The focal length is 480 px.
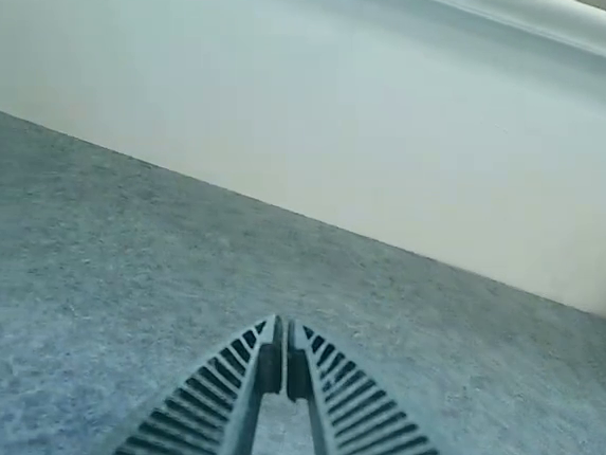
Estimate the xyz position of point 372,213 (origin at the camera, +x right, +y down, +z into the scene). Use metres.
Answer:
(0.075, -0.015, 0.509)

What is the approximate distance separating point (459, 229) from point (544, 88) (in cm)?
15.4

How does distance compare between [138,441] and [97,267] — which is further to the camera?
[97,267]

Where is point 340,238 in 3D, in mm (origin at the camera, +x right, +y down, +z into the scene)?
(38, 12, 493)

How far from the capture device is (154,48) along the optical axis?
472 millimetres

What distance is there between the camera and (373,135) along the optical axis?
466 mm

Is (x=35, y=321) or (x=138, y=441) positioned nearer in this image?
(x=138, y=441)

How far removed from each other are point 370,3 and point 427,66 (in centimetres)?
7.2

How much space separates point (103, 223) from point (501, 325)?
372 millimetres

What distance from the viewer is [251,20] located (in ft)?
1.436

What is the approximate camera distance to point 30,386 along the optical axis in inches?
11.16

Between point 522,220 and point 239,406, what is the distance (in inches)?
17.52

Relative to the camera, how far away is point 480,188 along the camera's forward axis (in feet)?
1.531

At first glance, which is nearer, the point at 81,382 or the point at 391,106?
the point at 81,382

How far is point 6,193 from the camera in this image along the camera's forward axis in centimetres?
42.6

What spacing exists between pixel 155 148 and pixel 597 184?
445 millimetres

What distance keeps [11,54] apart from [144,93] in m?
0.147

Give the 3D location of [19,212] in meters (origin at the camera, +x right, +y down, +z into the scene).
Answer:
(-0.238, -0.013, 0.409)

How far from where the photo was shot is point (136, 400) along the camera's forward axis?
0.957 ft

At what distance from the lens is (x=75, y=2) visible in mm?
464

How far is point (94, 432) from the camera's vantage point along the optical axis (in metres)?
0.270

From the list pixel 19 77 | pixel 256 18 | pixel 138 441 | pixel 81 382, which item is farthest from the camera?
pixel 19 77

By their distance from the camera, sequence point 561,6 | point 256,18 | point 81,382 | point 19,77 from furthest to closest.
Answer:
point 19,77 → point 256,18 → point 561,6 → point 81,382
